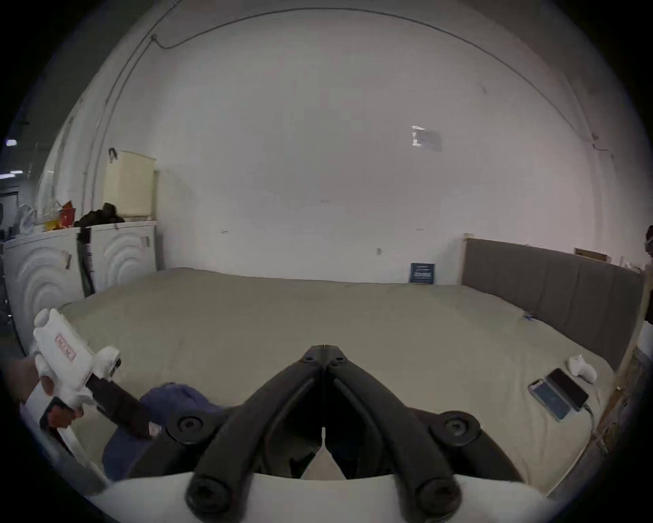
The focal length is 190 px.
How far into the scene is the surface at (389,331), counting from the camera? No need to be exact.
Roughly 512 mm.

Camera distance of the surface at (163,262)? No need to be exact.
Roughly 1139 mm.

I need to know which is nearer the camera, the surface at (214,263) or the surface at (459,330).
The surface at (459,330).

